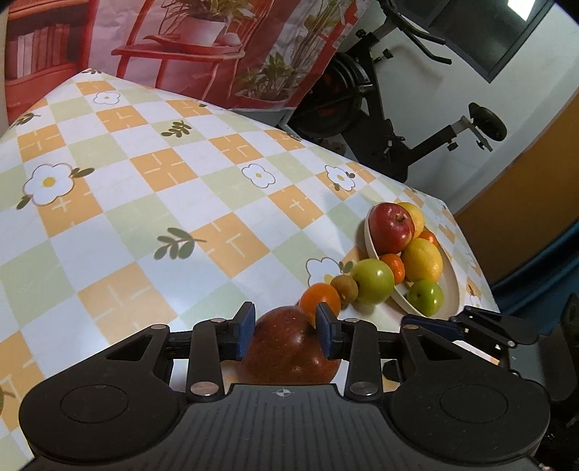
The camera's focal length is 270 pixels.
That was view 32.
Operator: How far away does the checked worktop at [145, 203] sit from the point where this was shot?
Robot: 8.6 inches.
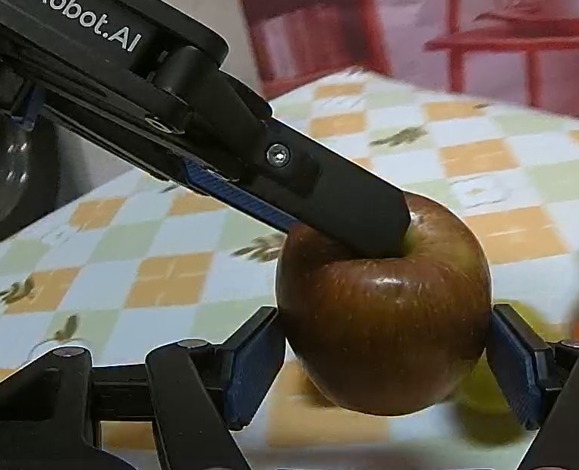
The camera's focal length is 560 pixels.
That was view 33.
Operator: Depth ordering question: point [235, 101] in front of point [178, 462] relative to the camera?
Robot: No.
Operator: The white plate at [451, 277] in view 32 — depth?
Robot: Looks like 14.5 inches.
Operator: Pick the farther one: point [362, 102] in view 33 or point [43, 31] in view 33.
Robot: Point [362, 102] in view 33, it's more distant.
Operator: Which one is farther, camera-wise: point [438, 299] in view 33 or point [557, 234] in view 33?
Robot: Point [557, 234] in view 33 sits farther back.
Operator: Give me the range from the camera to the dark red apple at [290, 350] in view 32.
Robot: That's 5.5 inches.
